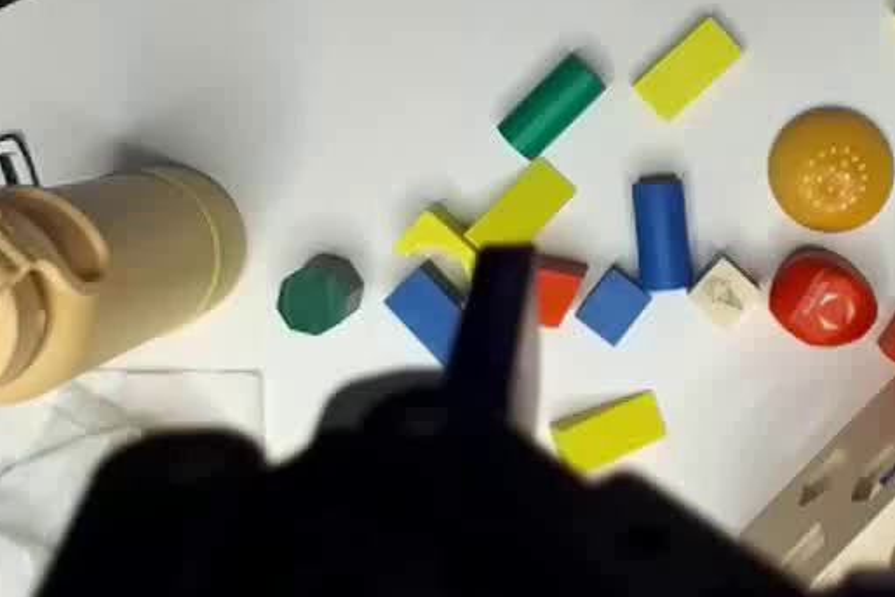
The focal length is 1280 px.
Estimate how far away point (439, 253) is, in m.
0.724
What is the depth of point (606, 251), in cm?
73.5
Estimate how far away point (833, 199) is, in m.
0.711
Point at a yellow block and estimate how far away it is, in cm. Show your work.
Position in the image: (686, 70)
Opposite edges: (650, 103), (727, 33)
Span in the image = √((727 − 650)² + (103 − 33)²) = 104 px
Physical span ≈ 5.9 cm
Distance = focal length × physical span / span in the image = 1280 × 5.9 / 104 = 72.6 cm
